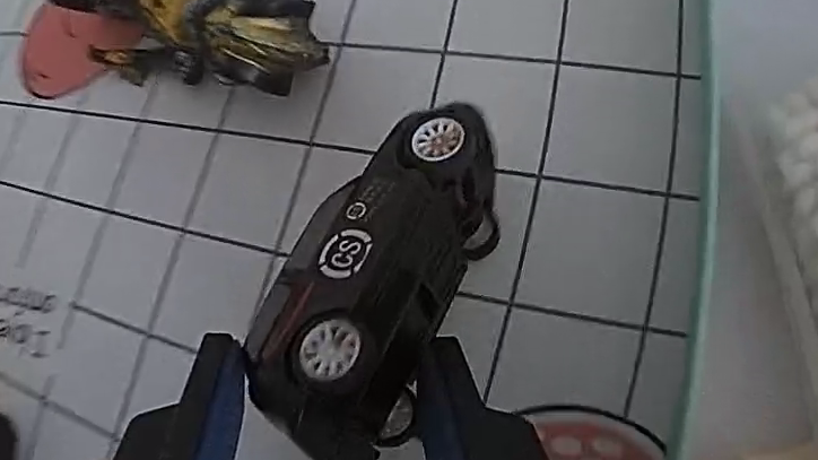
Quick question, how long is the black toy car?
2.6 inches
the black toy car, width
1.2 inches
